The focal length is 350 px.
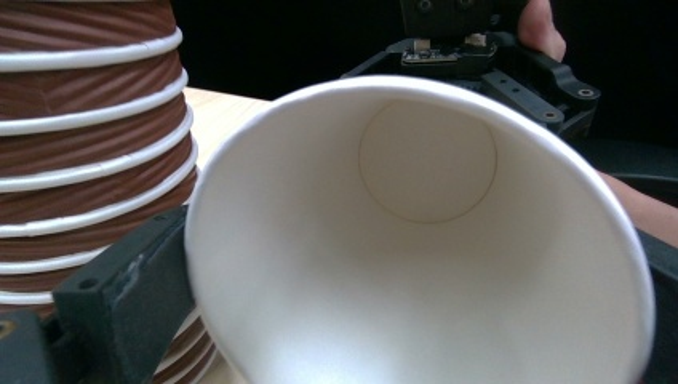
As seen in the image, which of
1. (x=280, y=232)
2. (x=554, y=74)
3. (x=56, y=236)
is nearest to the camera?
(x=280, y=232)

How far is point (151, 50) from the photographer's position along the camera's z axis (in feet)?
0.337

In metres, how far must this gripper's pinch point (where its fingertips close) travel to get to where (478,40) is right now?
0.120

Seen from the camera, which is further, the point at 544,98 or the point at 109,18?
the point at 544,98

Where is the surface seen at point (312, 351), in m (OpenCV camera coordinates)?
(-0.006, 0.038, 0.083)

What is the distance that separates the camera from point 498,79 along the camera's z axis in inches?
6.43

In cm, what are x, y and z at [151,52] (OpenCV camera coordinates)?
(-5.6, -4.2, 10.3)

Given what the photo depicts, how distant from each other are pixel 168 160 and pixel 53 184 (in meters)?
0.035

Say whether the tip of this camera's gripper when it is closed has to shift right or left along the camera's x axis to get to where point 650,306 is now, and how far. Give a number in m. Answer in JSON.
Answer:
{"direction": "right", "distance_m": 0.034}

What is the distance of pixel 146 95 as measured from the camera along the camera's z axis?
4.21 inches

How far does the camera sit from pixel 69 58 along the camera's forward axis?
0.085 meters

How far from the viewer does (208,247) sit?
0.226 feet

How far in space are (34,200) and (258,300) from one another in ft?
0.238

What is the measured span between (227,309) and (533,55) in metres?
0.172

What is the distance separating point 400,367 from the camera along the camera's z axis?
0.083 metres

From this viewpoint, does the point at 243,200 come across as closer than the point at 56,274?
Yes

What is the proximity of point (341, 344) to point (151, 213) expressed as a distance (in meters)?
0.082

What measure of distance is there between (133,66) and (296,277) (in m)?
0.078

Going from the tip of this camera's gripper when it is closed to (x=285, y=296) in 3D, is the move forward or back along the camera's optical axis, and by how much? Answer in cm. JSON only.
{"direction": "back", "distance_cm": 3.0}

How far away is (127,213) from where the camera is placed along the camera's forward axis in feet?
0.376

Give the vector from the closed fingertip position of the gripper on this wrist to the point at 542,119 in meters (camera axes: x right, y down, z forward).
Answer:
(0.072, -0.037, 0.024)

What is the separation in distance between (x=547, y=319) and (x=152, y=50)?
123 millimetres

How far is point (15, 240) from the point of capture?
10.1 centimetres

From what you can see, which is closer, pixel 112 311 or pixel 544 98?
pixel 112 311

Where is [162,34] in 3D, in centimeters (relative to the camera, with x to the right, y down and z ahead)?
(-5.6, -5.0, 10.9)

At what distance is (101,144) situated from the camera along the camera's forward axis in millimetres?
100

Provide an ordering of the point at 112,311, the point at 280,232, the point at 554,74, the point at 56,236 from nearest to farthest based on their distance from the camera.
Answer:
the point at 112,311 → the point at 280,232 → the point at 56,236 → the point at 554,74
